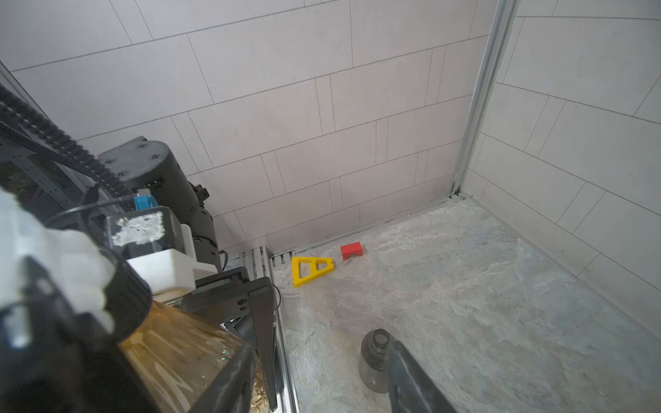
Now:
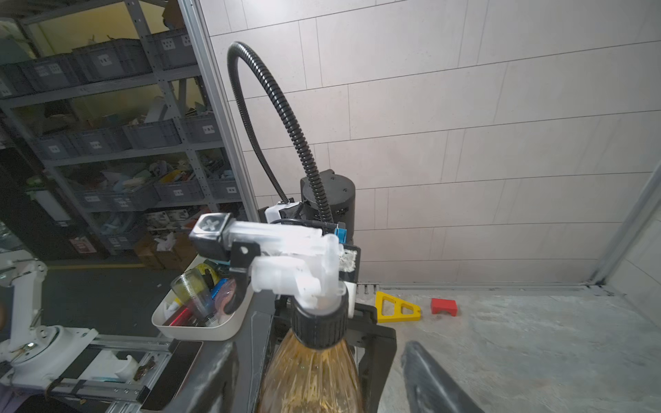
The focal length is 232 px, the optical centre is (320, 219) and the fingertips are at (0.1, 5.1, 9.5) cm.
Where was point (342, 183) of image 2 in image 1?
[152, 149]
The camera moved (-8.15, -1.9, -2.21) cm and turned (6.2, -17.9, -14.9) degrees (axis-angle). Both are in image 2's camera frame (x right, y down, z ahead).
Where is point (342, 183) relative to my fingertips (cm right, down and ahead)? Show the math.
Match in image 1: (152, 149)
Lens distortion: small
Corrected for the turn = (152, 149) rotated by (-6.2, 17.9, 14.9) degrees = (263, 158)
Disparity in x = 263 − 342 = -79 px
Pixels from centre = 263 − 320 = -57 px
Depth = (focal length × move right − pixels from centre × move ahead) ÷ disparity = (232 × (-8.15) − (-57) × (-2.21)) ÷ (-79) = (-1890.8 − 125.97) ÷ (-79) = -2016.77 ÷ (-79) = 25.5 cm
Right of the camera ≈ 2.5 cm
Down from the camera ≈ -3.7 cm
From the fingertips = (right, down, depth) − fingertips = (2.5, -3.7, 25.5) − (0.1, 5.1, 9.5) = (2.4, -8.8, 16.0) cm
If I closed now, would that point be between the fingertips? no
